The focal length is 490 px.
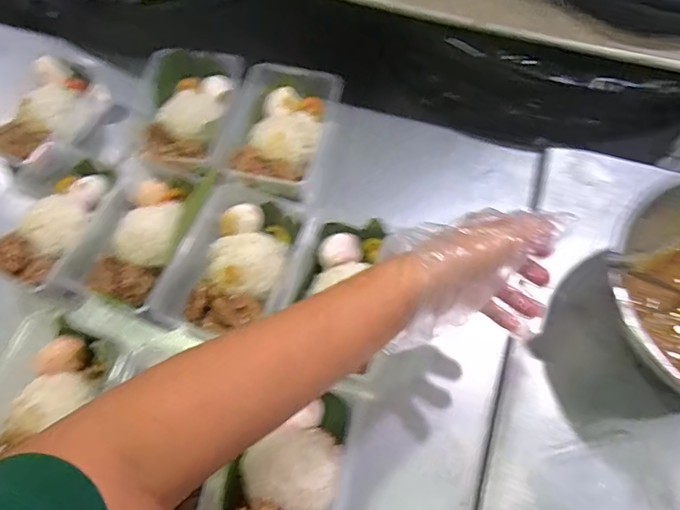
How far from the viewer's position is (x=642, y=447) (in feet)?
1.495

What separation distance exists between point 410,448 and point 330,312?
0.827 ft

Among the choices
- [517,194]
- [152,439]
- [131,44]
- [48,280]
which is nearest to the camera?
[152,439]

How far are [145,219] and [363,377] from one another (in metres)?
0.304

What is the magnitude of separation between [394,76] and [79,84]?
42.5cm

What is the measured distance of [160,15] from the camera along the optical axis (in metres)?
0.739

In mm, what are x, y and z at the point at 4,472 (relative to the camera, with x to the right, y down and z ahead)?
(-156, 101, 226)

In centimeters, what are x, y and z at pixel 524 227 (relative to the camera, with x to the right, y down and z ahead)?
(13.0, -1.9, 34.2)

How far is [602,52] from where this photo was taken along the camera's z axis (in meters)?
0.576

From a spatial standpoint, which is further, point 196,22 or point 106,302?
point 196,22

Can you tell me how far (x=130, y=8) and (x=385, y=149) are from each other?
414 millimetres

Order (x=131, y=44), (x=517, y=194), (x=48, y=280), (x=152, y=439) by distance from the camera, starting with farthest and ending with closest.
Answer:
(x=131, y=44) → (x=517, y=194) → (x=48, y=280) → (x=152, y=439)

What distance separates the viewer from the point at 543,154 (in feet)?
2.044

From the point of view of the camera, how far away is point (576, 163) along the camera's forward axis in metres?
0.599

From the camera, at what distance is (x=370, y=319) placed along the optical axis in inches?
11.95

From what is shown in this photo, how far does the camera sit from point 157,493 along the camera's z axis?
0.263 meters

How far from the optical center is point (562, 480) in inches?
17.92

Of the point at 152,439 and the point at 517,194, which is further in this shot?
the point at 517,194

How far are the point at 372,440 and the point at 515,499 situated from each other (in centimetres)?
14.4

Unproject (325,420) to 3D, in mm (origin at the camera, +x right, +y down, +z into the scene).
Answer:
(-15, 165, 482)

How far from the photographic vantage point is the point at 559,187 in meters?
0.591

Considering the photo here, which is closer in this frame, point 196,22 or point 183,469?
point 183,469

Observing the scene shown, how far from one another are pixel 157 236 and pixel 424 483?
1.278ft
